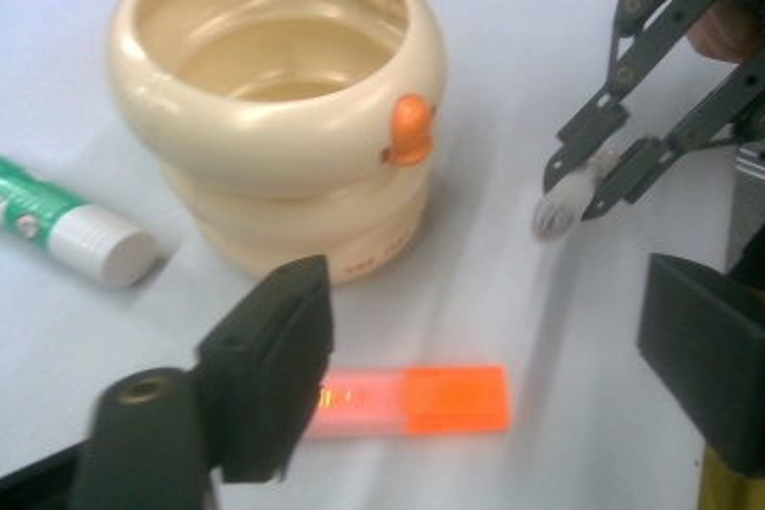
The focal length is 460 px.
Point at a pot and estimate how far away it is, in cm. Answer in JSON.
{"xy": [277, 128], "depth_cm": 12.0}
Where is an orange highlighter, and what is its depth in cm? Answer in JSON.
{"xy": [415, 402], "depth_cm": 17.0}
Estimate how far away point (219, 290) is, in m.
0.196
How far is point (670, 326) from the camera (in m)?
0.090
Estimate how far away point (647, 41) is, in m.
0.159
